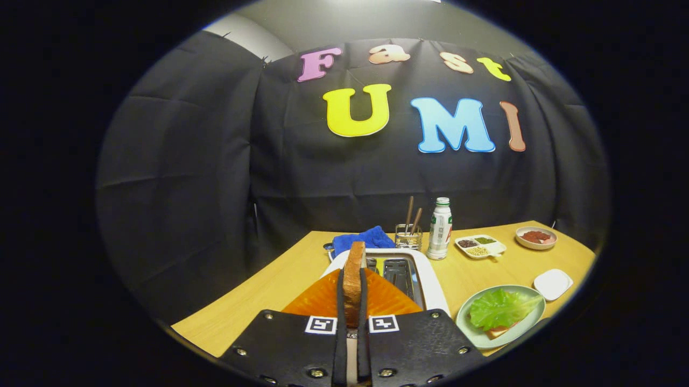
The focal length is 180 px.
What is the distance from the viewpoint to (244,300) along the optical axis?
0.292 m

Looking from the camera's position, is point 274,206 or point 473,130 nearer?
point 473,130

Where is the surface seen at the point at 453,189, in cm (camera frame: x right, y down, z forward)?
(41.7, -5.2, 63.3)

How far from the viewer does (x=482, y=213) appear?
617 mm

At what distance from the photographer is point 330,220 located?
772 millimetres

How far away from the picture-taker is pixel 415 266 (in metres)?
0.191

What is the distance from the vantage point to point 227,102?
1.966 ft

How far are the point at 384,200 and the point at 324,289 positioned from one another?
0.621m

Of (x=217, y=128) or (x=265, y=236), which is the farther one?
(x=265, y=236)

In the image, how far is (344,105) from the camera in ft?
2.244

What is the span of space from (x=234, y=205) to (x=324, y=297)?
85.9 cm

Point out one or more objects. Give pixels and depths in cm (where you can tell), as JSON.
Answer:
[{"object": "blue cloth", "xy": [365, 236], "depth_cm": 51.2}, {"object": "divided condiment dish", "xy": [479, 246], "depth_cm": 44.2}, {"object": "pale green plate", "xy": [473, 334]}, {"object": "white toaster", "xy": [431, 284], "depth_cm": 14.3}, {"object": "white bottle", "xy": [440, 228], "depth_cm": 43.2}, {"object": "small white empty tray", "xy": [553, 283]}]

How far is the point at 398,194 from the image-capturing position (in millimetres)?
689

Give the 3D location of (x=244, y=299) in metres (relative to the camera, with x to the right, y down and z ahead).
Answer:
(-0.253, 0.270, 0.296)

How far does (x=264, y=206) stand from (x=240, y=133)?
481 millimetres

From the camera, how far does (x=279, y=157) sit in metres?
0.777

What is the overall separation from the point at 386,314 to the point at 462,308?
0.272m
